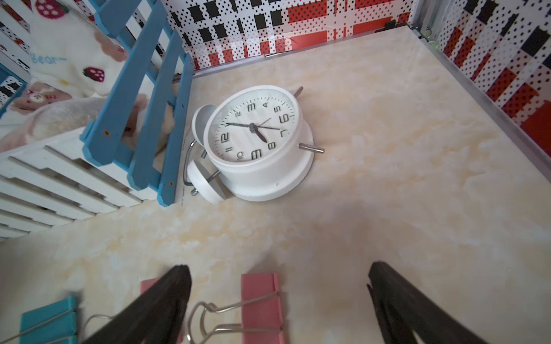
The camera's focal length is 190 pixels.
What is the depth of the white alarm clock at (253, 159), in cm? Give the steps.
Actual size ≈ 11.1 cm
Endpoints: (228, 98), (269, 199)
Apparent size = √((269 - 228)² + (199 - 98)²) = 109 px
Distance from the camera = focal length × actual size / apparent size = 190 × 11.1 / 109 = 19.3 cm
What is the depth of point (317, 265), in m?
0.163
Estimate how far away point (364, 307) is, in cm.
14.2
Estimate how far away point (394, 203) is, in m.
0.176
